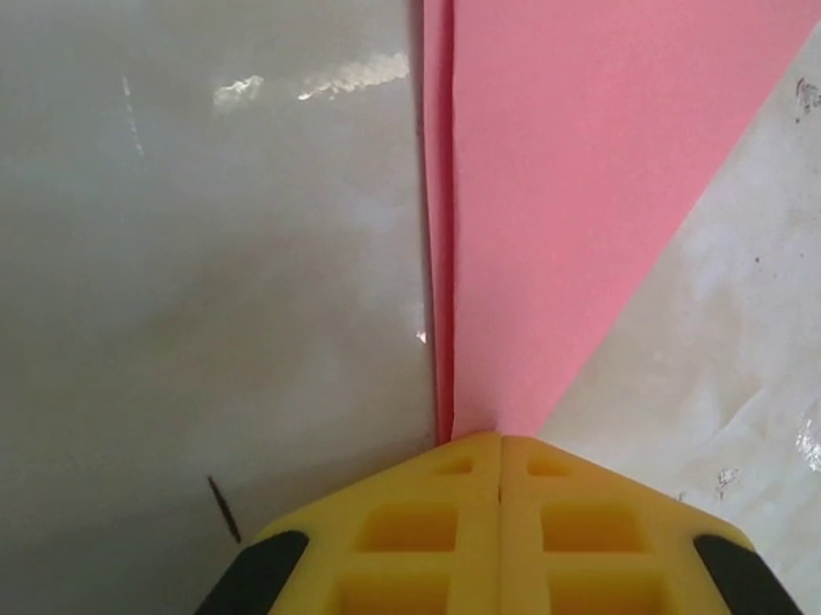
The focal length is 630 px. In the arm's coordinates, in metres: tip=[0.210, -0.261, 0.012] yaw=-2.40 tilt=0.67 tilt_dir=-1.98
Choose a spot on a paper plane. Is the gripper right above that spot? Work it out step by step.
Paper plane: pixel (619, 78)
Where the gripper would land: (493, 462)
Gap right in the image ≈ 0.023 m
Gap up in the image ≈ 0.058 m
Image right, in the arm's axes = (cos(yaw), sin(yaw)) = (cos(-2.40), sin(-2.40)) = (-0.737, -0.675)
Image up, in the arm's axes = (-sin(yaw), cos(yaw)) = (0.675, -0.737)
Move = gap right · image right + gap up · image up = 0.023 · (-0.737, -0.675) + 0.058 · (0.675, -0.737) = (0.022, -0.058) m
Goal = tip + move = (0.210, -0.261) + (0.022, -0.058) = (0.232, -0.319) m
Distance to move = √(0.022² + (-0.058)²) = 0.062 m
Lined up (within 0.02 m)? 0.062 ≥ 0.02, so no
